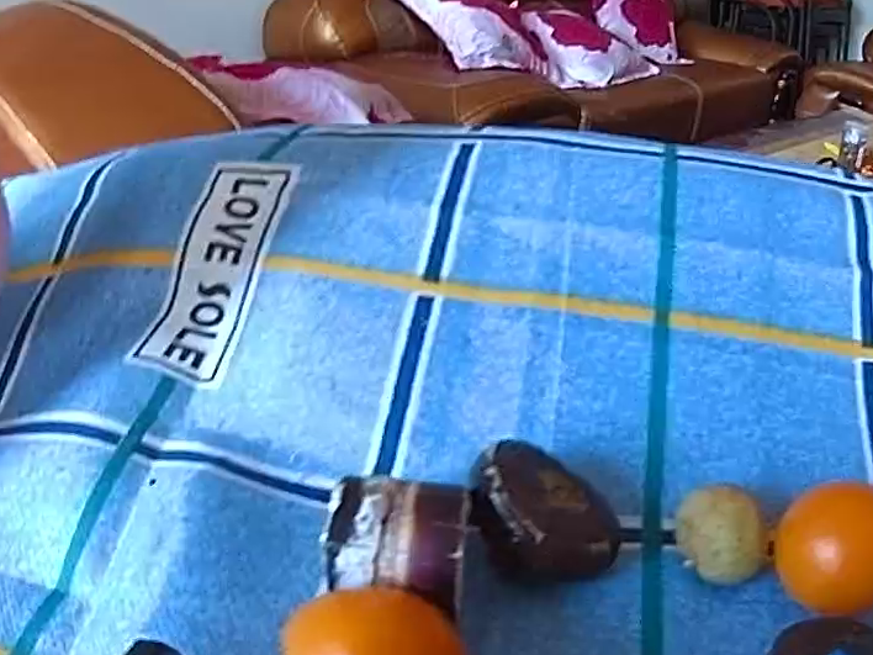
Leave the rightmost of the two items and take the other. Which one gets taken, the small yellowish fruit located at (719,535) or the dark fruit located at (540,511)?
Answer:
the dark fruit
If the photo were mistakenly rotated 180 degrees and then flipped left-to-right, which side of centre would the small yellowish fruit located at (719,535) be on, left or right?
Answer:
right
